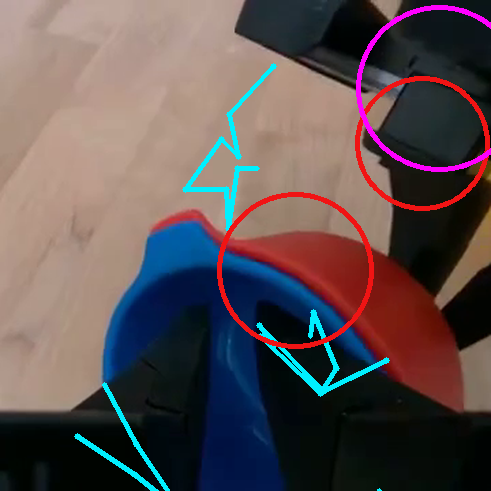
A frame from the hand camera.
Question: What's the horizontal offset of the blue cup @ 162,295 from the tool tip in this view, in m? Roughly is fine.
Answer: left: 0.02 m

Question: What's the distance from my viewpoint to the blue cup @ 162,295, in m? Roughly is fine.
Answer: 0.11 m

